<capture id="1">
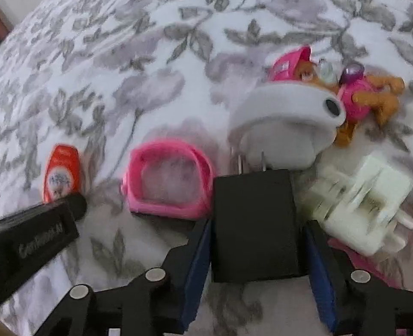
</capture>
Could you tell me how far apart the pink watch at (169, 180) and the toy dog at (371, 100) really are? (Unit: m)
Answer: A string stretched from the pink watch at (169, 180) to the toy dog at (371, 100) would measure 0.127 meters.
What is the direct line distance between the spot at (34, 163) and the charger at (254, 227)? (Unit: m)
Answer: The segment joining the spot at (34, 163) and the charger at (254, 227) has a length of 0.215 meters.
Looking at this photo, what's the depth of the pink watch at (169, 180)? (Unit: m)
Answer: Seen from the camera, the pink watch at (169, 180) lies at a depth of 0.163 meters.
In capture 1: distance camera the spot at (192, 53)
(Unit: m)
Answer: From the lens, the spot at (192, 53) is about 0.206 meters away.
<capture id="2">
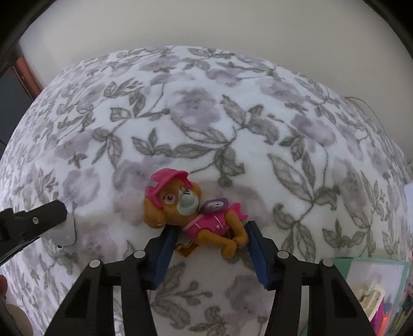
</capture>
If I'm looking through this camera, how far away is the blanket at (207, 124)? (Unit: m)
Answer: In this image, the depth of the blanket at (207, 124) is roughly 0.156 meters.
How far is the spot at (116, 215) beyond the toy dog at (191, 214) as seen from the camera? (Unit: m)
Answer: The difference in camera distance, the spot at (116, 215) minus the toy dog at (191, 214), is 0.023 meters.
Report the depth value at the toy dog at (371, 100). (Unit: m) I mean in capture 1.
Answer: The camera sees the toy dog at (371, 100) at a depth of 0.119 meters.
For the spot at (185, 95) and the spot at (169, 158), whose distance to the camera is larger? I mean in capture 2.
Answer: For the spot at (185, 95) versus the spot at (169, 158), the deeper object is the spot at (185, 95).
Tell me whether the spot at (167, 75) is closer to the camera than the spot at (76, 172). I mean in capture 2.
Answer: no
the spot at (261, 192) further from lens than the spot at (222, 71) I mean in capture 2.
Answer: no
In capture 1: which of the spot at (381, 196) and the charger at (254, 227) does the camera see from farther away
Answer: Of the pair the spot at (381, 196) and the charger at (254, 227), the one farther out is the charger at (254, 227).
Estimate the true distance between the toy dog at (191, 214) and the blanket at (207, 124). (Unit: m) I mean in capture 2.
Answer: A straight line from the toy dog at (191, 214) to the blanket at (207, 124) would be 0.099 meters long.
